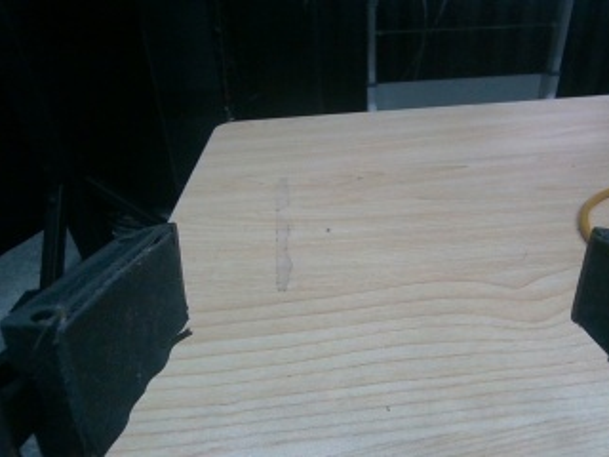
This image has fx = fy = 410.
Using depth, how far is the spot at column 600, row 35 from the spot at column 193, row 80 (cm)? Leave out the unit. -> 197.3
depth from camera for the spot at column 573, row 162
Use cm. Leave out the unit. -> 33.2
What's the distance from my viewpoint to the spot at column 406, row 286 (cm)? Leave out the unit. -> 21.5
